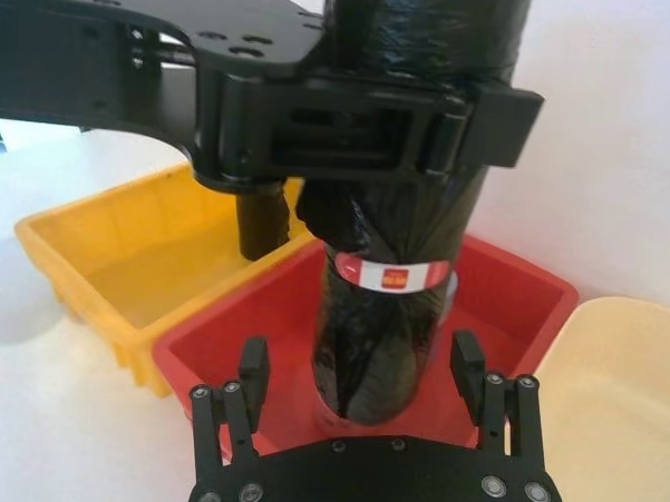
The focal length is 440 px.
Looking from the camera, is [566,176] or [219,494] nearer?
[219,494]

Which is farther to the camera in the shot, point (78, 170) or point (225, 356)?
point (78, 170)

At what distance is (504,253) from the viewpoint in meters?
0.352

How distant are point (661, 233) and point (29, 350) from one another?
46.2cm

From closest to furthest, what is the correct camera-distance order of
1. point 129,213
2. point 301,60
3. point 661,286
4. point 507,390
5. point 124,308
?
1. point 301,60
2. point 507,390
3. point 661,286
4. point 124,308
5. point 129,213

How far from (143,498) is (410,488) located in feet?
0.728

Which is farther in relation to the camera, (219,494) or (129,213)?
(129,213)

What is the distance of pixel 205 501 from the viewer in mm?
99

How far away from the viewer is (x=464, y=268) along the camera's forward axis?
368 millimetres

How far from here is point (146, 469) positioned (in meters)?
0.270

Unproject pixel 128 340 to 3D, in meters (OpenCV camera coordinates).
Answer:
(-0.121, 0.053, 0.259)

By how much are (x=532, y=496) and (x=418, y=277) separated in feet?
0.203

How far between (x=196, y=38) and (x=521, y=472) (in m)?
0.116

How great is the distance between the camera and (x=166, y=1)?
0.094 metres

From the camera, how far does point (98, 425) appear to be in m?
0.290

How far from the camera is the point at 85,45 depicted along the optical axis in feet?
0.279

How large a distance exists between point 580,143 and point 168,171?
0.350 meters

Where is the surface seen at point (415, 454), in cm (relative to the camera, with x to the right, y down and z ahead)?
(2.0, 5.1, 10.9)

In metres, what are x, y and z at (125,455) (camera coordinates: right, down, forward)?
(-0.131, 0.129, 0.275)

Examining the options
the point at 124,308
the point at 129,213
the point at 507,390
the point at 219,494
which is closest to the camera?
the point at 219,494

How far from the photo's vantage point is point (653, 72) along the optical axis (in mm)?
256

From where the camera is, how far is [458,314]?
0.386 metres

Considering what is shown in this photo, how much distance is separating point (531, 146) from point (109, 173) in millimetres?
489
